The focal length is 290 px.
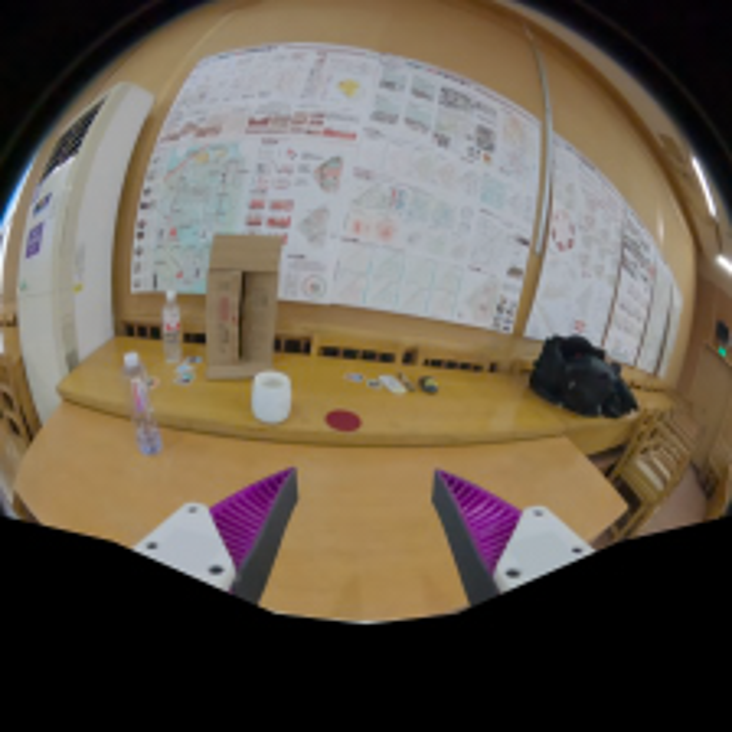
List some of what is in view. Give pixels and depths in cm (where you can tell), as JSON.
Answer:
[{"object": "small white cup", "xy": [272, 397], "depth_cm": 59.2}, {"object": "black bag", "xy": [583, 377], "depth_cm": 92.3}, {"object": "clear plastic bottle", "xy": [174, 334]}, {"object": "bare wooden table", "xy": [361, 491], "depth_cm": 55.7}, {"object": "brown cardboard box", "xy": [246, 295], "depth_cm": 80.7}]

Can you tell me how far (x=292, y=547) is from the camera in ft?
1.31

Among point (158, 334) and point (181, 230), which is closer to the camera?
point (181, 230)

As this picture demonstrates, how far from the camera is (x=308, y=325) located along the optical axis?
1053 mm

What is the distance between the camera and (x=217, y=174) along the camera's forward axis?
2.423 feet

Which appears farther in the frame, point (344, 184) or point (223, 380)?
point (344, 184)

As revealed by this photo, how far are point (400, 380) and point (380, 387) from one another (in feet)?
0.34

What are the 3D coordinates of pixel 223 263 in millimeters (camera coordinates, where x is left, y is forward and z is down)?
(405, 704, -290)

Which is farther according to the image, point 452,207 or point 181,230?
point 452,207

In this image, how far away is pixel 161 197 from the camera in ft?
2.33

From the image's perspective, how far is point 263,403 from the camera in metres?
0.60

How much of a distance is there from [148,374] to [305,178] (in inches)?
32.23

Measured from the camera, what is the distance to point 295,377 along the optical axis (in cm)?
86.8

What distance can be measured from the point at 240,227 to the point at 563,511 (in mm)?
1331

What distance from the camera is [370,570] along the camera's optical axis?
38.6 centimetres

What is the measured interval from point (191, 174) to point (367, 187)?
0.67 m

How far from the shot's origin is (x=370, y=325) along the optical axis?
3.601ft

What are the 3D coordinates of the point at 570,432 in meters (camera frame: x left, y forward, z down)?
(-0.815, 0.902, 0.272)
